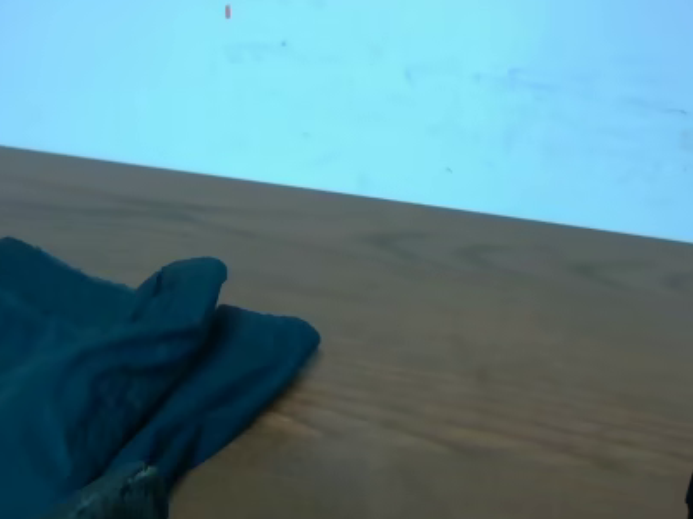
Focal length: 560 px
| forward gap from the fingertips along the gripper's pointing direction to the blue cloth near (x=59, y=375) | 5.2 in |
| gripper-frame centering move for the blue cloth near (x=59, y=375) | left 6.4 in; down 2.7 in |
